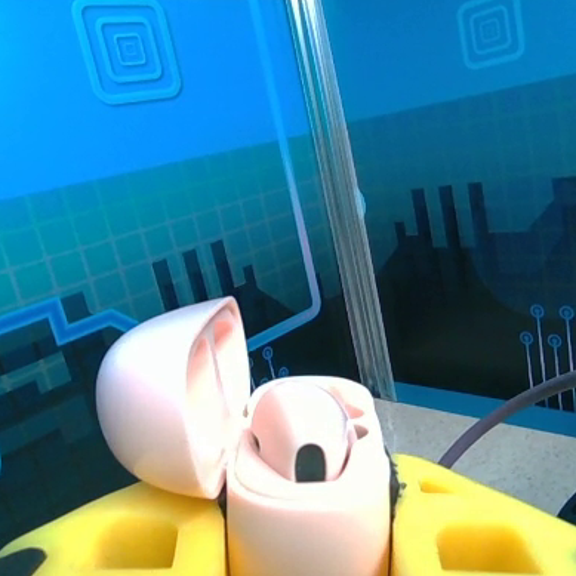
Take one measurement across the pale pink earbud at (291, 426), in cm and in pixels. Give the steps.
Physical span ≈ 1.4 cm
Opposite edges: (255, 408), (349, 455)
Span in the image = √((349 - 255)² + (455 - 408)²) = 105 px
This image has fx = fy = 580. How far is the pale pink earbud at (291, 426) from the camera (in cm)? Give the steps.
Depth = focal length × physical span / span in the image = 580 × 1.4 / 105 = 7.7 cm
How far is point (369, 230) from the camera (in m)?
0.877
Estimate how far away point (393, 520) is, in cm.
6.8
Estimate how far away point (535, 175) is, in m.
0.677
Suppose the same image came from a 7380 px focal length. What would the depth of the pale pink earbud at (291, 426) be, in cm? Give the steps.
Depth = focal length × physical span / span in the image = 7380 × 1.4 / 105 = 98.4 cm
